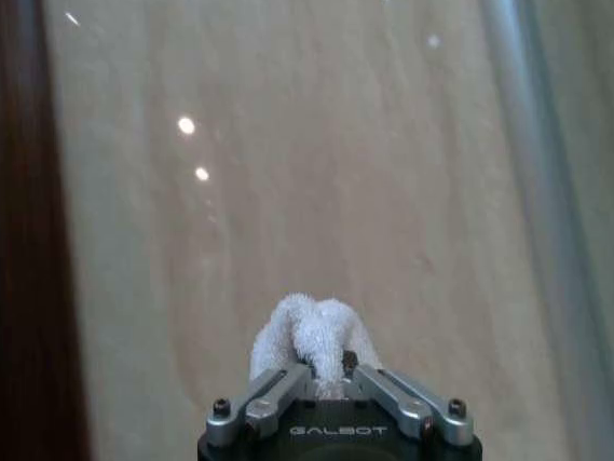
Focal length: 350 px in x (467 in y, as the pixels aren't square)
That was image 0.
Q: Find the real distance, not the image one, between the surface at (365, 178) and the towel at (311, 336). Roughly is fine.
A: Approximately 8 inches.
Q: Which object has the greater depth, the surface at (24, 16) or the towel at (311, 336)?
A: My answer is the surface at (24, 16).
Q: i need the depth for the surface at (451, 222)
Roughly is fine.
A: Somewhere near 15 inches.
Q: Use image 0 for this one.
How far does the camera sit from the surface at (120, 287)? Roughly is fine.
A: Looks like 13 inches.
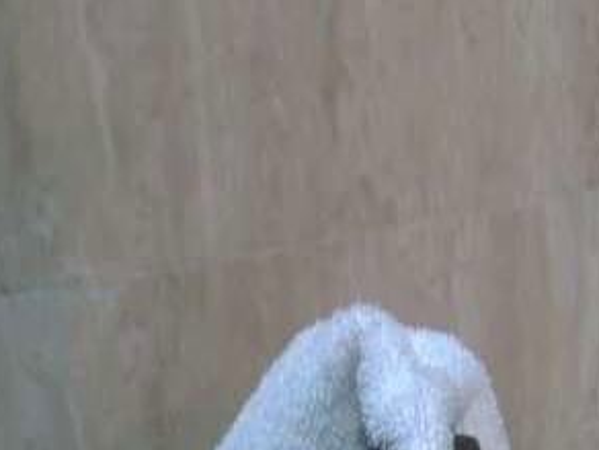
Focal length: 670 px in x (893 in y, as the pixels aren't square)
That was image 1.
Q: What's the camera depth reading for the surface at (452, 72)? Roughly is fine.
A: The surface at (452, 72) sits about 17 inches away.
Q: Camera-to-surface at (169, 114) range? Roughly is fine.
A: Looks like 16 inches.
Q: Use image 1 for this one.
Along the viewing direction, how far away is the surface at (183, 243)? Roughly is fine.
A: Estimated at 16 inches.
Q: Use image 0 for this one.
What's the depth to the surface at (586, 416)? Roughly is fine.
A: 14 inches, roughly.
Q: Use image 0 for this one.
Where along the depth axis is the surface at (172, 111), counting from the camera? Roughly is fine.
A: Estimated at 14 inches.
